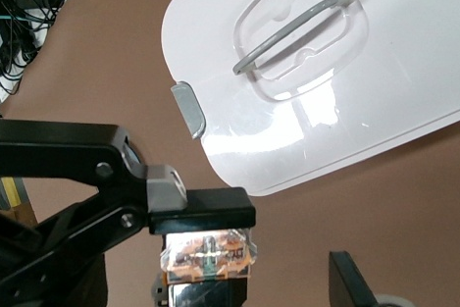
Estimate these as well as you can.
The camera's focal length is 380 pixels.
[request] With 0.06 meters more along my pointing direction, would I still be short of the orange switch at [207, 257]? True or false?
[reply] false
